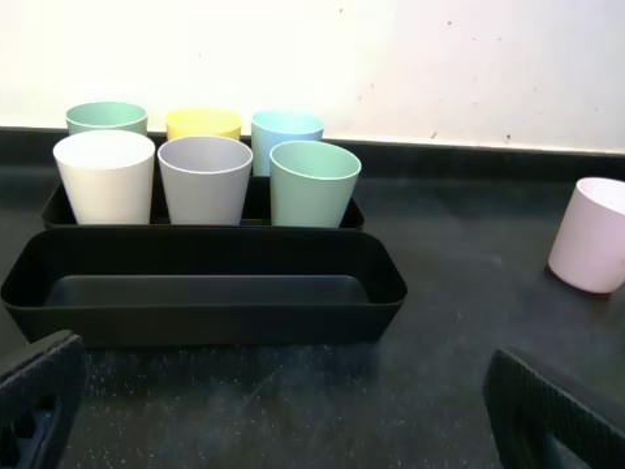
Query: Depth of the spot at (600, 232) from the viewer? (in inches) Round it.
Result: Close to 15 inches.
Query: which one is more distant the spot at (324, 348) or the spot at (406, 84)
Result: That's the spot at (406, 84).
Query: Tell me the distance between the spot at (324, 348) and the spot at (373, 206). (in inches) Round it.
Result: Close to 9 inches.
